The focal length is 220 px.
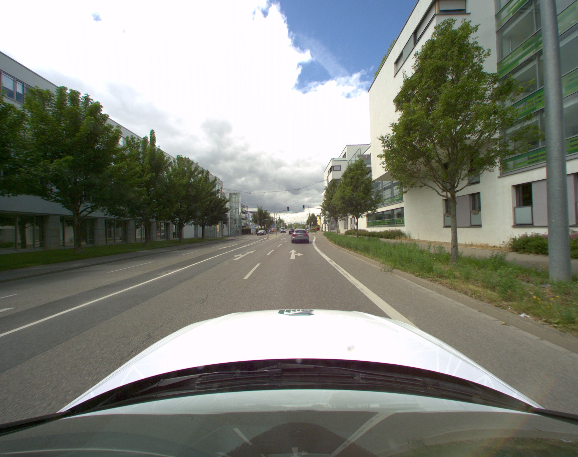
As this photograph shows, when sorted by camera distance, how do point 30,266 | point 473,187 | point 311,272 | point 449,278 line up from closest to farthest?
point 449,278 → point 311,272 → point 30,266 → point 473,187

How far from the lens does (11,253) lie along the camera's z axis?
54.6 feet

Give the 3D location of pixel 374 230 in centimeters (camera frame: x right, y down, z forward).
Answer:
(1233, 44, 3266)

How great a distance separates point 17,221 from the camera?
17.8m

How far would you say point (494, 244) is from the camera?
13.3 metres

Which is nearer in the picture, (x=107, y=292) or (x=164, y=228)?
(x=107, y=292)

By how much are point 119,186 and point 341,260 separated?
649 inches

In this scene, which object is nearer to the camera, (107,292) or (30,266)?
(107,292)

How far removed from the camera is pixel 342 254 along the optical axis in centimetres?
1242

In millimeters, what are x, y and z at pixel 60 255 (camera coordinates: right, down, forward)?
(-15759, 1915, 14665)

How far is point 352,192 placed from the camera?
16.7 m

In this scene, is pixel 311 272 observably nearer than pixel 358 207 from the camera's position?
Yes

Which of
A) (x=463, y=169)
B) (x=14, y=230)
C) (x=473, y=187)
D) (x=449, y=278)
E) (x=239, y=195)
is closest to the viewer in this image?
(x=449, y=278)

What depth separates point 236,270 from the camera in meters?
7.92

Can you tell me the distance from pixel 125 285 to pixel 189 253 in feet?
31.3

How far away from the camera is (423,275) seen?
20.0 ft

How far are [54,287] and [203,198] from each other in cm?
2654

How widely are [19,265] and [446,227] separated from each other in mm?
27004

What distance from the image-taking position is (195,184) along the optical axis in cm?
3220

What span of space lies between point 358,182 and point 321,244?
655cm

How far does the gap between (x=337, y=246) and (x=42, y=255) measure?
20265 millimetres

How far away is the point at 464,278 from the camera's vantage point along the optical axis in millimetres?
5310

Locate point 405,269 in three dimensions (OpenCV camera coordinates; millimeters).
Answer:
(3624, 1352, 6968)
